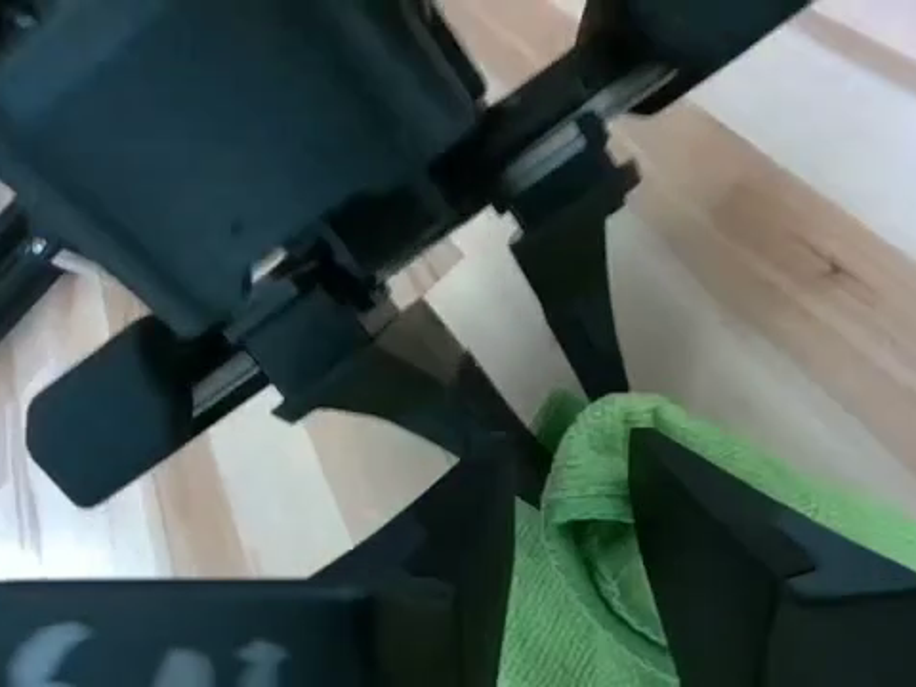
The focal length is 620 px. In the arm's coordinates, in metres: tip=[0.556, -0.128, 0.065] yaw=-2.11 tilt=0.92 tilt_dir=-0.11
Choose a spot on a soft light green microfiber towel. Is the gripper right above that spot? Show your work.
Soft light green microfiber towel: pixel (575, 533)
Where the gripper would land: (668, 517)
Gap right in the image ~ -0.011 m
Gap up in the image ~ -0.009 m
Image right, in the arm's axes = (cos(yaw), sin(yaw)) = (cos(-2.11), sin(-2.11)) = (-0.513, -0.858)
Image up, in the arm's axes = (-sin(yaw), cos(yaw)) = (0.858, -0.513)
Move = gap right * image right + gap up * image up = -0.011 * (-0.513, -0.858) + (-0.009) * (0.858, -0.513) = (-0.002, 0.014) m
Goal = tip + move = (0.556, -0.128) + (-0.002, 0.014) = (0.554, -0.114) m
Distance to move = sqrt((-0.002)**2 + 0.014**2) = 0.014 m
Lined up (within 0.02 m)? 0.014 < 0.02, so yes
